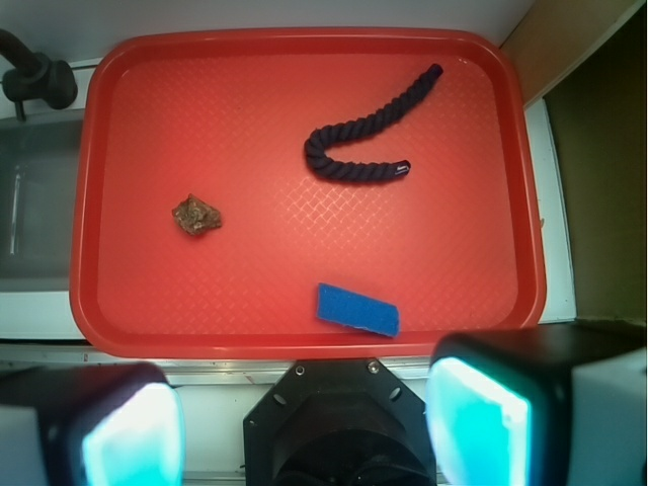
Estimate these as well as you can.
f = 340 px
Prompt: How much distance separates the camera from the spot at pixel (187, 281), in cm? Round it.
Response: 29

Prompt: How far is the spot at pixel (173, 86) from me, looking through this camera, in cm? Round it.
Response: 30

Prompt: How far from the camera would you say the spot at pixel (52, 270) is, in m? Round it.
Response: 0.29

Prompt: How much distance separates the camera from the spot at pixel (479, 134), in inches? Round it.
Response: 12

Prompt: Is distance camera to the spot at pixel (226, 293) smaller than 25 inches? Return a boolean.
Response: true

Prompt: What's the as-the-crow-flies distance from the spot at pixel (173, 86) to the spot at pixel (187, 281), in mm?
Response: 183

